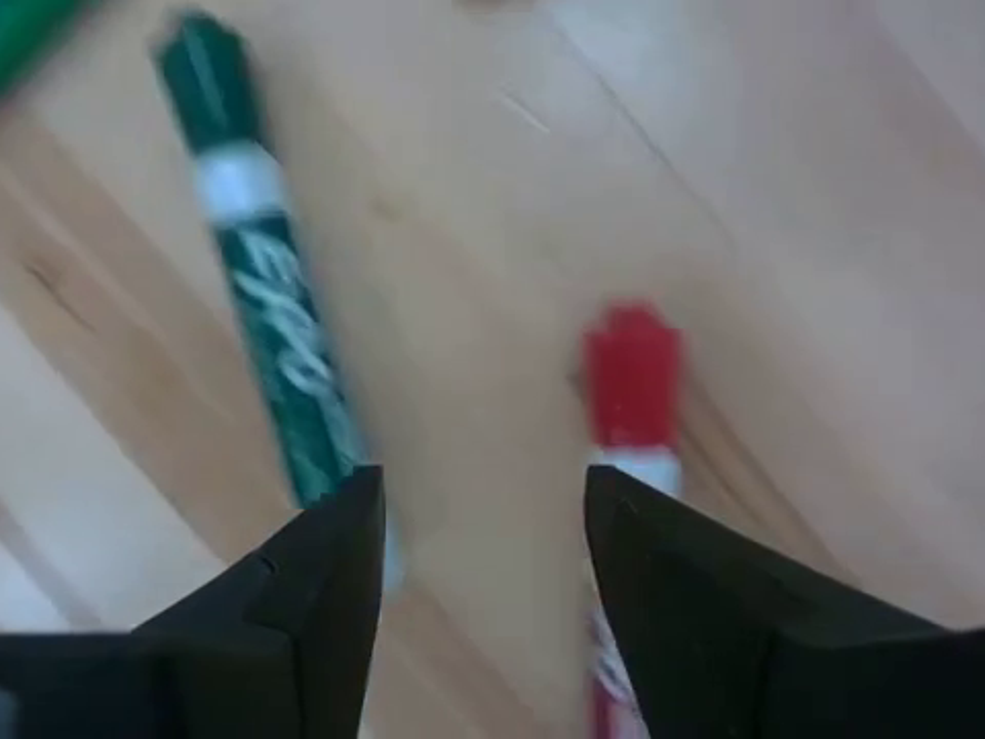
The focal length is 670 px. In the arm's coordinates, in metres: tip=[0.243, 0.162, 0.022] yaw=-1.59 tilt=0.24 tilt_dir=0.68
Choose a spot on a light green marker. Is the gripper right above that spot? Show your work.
Light green marker: pixel (5, 31)
Going straight down, the gripper lands at: (495, 430)
Offset right in the image ≈ -0.103 m
Offset up in the image ≈ 0.083 m
Image right, in the arm's axes = (cos(yaw), sin(yaw)) = (cos(-1.59), sin(-1.59)) = (-0.019, -1.000)
Image up, in the arm's axes = (-sin(yaw), cos(yaw)) = (1.000, -0.019)
Move = offset right · image right + offset up · image up = -0.103 · (-0.019, -1.000) + 0.083 · (1.000, -0.019) = (0.085, 0.101) m
Target = tip + move = (0.243, 0.162) + (0.085, 0.101) = (0.328, 0.263) m
Length of the move = √(0.085² + 0.101²) = 0.132 m
Lined up (within 0.02 m)? 0.132 ≥ 0.02, so no
